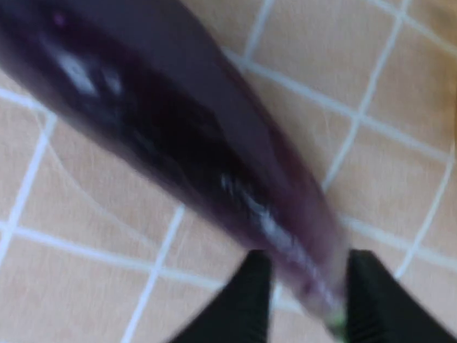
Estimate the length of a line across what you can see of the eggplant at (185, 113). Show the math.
Actual size: about 4.1 cm
Opposite edges: (139, 172), (228, 59)
Size in pixels = sqrt((228 - 139)^2 + (172 - 59)^2) = 144 px
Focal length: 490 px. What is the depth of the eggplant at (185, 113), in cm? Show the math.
Depth = focal length * actual size / size in pixels = 490 * 4.1 / 144 = 14.0 cm
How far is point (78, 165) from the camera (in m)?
0.160
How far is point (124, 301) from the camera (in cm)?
17.2
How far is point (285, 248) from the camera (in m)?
0.158
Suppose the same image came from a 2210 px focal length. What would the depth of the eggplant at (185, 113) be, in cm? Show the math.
Depth = focal length * actual size / size in pixels = 2210 * 4.1 / 144 = 62.9 cm
